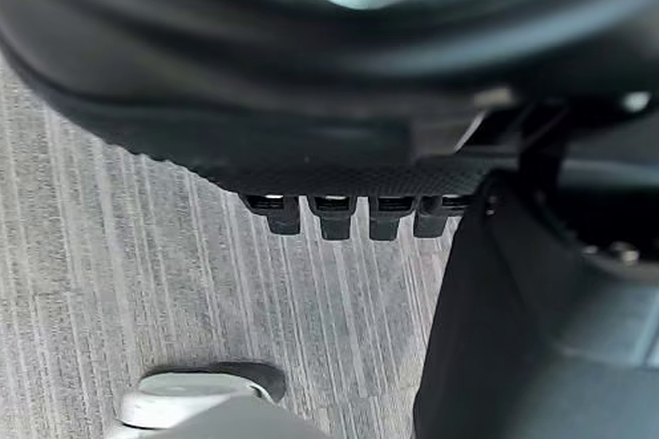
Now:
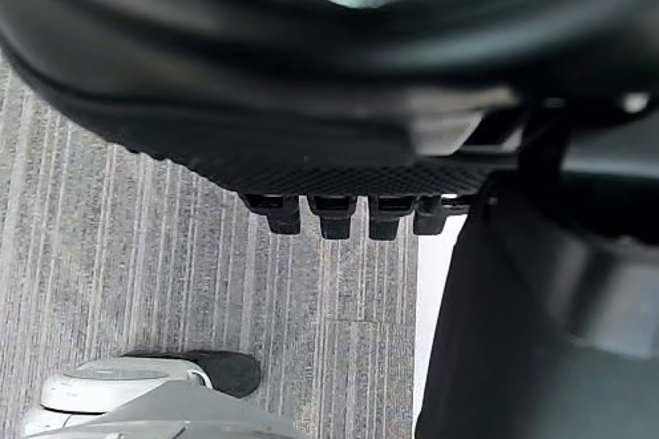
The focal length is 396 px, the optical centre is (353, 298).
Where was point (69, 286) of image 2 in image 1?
[181, 274]
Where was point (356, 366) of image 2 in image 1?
hidden
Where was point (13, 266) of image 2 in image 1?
[126, 266]
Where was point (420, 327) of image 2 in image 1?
hidden
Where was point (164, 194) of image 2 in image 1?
hidden
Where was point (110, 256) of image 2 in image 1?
[209, 238]
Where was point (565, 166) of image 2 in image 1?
on the gripper
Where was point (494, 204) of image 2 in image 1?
on the gripper
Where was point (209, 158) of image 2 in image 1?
on the gripper
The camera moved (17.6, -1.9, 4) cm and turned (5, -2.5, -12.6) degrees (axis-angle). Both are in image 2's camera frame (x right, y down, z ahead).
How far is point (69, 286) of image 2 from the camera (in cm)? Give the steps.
Match in image 1: (181, 274)
Lens distortion: small
Without the rotation = (181, 274) rotated by (-5, 2.5, 12.6) degrees = (207, 274)
Disparity in x = 207 - 69 = 138 px
Pixels from centre = 207 - 353 = -146 px
Depth = (focal length * move right - pixels from centre * move ahead) / disparity = (396 * 17.6 - (-146) * 4) / 138 = (6969.6 - (-584)) / 138 = 7553.6 / 138 = 54.7 cm
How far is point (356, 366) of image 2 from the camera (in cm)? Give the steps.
Match in image 1: hidden, so can't triangulate
Depth ~ 64.6 cm
